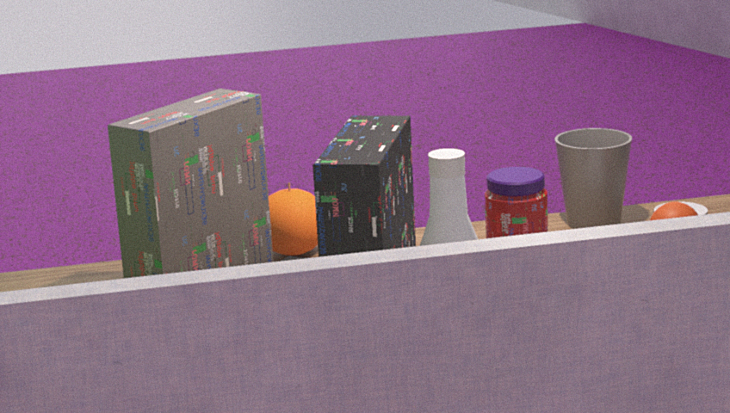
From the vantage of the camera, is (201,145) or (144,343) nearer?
(144,343)

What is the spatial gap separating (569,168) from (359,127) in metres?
0.425

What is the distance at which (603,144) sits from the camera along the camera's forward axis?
180.4cm

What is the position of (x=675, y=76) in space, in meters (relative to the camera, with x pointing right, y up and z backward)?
(1.054, 0.443, -5.224)

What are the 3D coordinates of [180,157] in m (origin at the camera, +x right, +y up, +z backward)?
(-0.183, 0.048, -1.522)

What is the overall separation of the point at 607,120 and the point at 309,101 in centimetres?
102.3

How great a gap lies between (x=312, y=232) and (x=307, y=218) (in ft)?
0.057

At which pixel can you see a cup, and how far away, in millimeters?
(593, 175), 1738 millimeters

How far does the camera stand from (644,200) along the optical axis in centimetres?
396.5

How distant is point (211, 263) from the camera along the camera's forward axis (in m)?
1.583

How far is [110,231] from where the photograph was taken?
3954 mm

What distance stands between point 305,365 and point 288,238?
83.7 centimetres

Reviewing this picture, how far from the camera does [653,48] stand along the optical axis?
5642mm

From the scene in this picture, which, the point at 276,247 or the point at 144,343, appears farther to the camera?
the point at 276,247

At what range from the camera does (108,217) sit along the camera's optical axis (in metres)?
4.064

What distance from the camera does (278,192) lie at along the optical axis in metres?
1.736

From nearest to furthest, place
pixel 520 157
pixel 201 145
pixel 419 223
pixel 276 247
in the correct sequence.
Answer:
pixel 201 145 → pixel 276 247 → pixel 419 223 → pixel 520 157

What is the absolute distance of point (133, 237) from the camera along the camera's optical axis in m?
1.540
